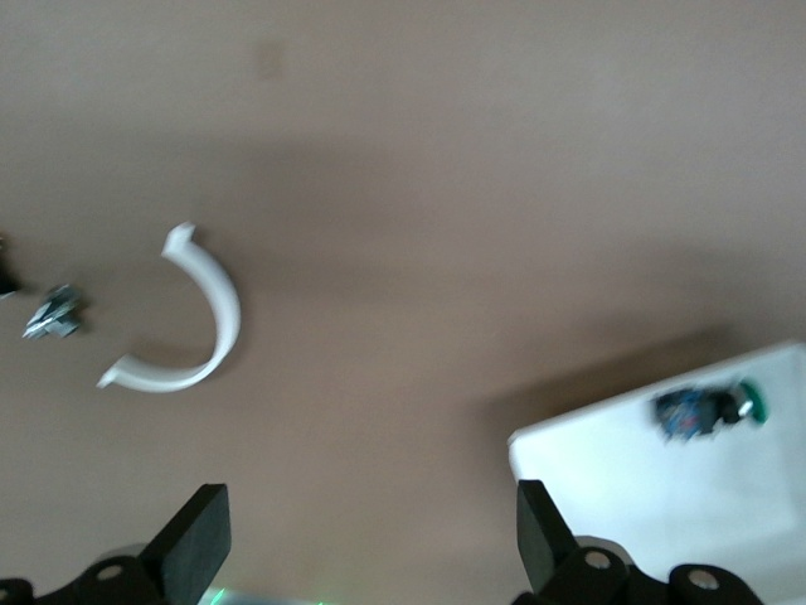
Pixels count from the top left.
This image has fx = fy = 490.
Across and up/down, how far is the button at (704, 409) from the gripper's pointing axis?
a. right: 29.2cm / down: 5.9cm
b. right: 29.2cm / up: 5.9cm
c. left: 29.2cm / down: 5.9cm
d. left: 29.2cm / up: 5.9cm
a.
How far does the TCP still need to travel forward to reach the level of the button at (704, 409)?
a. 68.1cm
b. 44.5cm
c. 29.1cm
c.
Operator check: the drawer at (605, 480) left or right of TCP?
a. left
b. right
b.
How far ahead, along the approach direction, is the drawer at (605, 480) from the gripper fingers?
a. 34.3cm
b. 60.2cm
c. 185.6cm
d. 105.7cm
a.
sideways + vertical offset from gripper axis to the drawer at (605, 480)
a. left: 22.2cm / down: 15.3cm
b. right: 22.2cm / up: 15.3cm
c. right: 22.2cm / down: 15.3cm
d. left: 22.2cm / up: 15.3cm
c.
